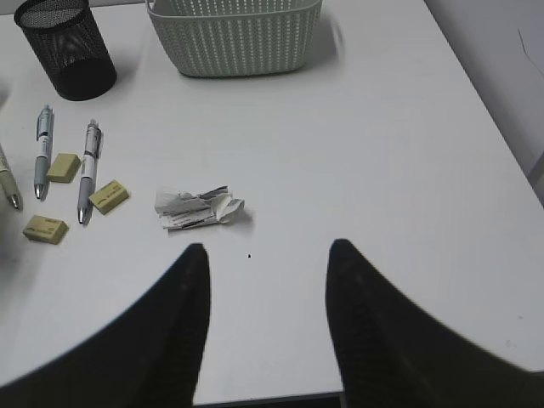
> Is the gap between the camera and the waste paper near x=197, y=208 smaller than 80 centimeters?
Yep.
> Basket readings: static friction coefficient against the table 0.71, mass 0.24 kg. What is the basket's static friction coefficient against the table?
The basket's static friction coefficient against the table is 0.71.
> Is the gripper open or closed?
The gripper is open.
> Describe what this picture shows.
A dark two-fingered gripper reaches over a white table holding a crumpled wrapper, some pens, small tan blocks, a black mesh holder and a grey-green basket.
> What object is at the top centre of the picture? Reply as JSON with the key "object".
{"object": "basket"}
